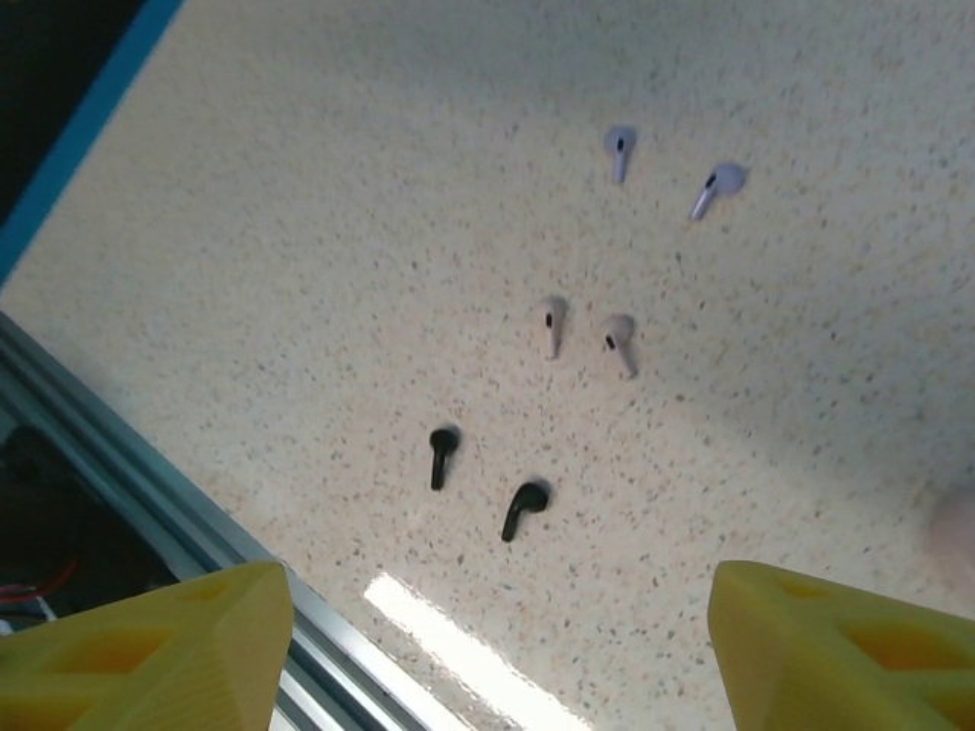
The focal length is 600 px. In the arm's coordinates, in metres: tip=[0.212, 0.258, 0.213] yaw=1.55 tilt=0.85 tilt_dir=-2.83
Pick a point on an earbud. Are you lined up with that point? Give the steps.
Earbud: at (617, 328)
Spot straight below the gripper: (652, 578)
Gap right in the picture ≈ -0.004 m
Gap up in the picture ≈ 0.120 m
Picture right, in the arm's axes = (cos(yaw), sin(yaw)) = (cos(1.55), sin(1.55)) = (0.021, 1.000)
Picture up, in the arm's axes = (-sin(yaw), cos(yaw)) = (-1.000, 0.021)
Move = gap right × picture right + gap up × picture up = -0.004 × (0.021, 1.000) + 0.120 × (-1.000, 0.021) = (-0.120, -0.001) m
New position = tip + move = (0.212, 0.258) + (-0.120, -0.001) = (0.092, 0.257) m
Distance to move = √((-0.120)² + (-0.001)²) = 0.120 m
Lined up (within 0.02 m)? 0.120 ≥ 0.02, so no
